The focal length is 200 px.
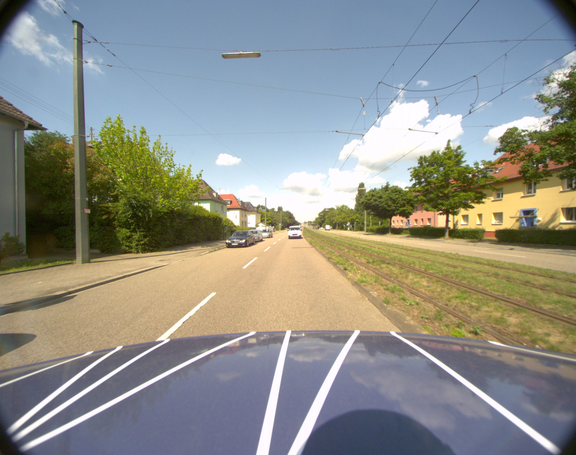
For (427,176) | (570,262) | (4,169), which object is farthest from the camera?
(427,176)

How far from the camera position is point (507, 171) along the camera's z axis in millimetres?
24184

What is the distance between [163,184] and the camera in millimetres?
14015

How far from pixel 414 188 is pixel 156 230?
29249mm

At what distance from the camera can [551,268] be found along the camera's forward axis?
863 centimetres

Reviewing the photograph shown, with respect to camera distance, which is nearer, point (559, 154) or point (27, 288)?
point (27, 288)

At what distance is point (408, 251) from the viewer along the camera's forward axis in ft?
42.4

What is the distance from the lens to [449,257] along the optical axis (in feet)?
33.7

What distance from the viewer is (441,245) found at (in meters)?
19.9

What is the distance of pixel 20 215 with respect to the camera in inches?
391

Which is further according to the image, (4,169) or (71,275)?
(4,169)

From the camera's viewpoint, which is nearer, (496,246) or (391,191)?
(496,246)

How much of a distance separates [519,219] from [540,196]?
102 inches

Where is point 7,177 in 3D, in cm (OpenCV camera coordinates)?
(-1317, -246, 947)

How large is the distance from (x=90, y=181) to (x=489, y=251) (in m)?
27.5

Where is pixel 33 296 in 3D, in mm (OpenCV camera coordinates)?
(-6620, 1729, 5242)

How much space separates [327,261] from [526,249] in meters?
17.8

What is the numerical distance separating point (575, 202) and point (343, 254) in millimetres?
22377

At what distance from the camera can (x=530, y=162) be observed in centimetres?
1439

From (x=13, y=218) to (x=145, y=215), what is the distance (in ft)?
16.8

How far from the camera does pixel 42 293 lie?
5.52m

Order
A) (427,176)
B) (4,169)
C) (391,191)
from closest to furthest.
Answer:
1. (4,169)
2. (427,176)
3. (391,191)

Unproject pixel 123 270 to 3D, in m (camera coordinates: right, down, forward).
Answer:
(-6.90, 1.69, 8.44)
